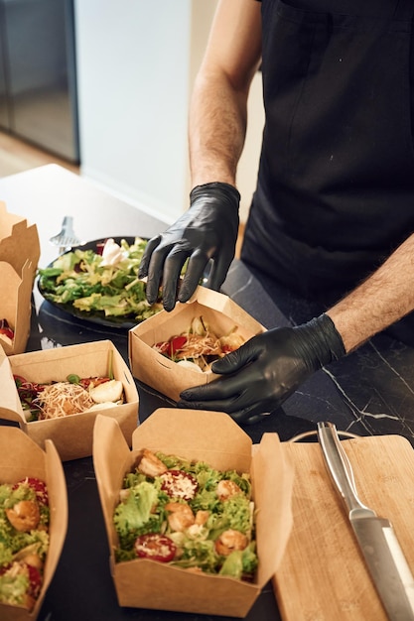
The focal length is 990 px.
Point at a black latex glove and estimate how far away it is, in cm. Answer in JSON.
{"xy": [267, 370], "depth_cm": 110.1}
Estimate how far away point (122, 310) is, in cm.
127.0
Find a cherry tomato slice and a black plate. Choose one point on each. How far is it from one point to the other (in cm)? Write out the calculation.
Cherry tomato slice: pixel (155, 548), depth ≈ 92.4 cm
Black plate: pixel (96, 315), depth ≈ 125.8 cm
Difference in the image plane ≈ 23.5 cm
Depth difference = 125.8 - 92.4 = 33.4 cm
Total distance = √(difference in the image plane² + depth difference²) = √(23.5² + 33.4²) = 40.8 cm
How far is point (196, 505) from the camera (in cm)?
97.9
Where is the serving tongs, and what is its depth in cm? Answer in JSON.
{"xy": [66, 236], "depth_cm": 141.7}
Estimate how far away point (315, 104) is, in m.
1.300
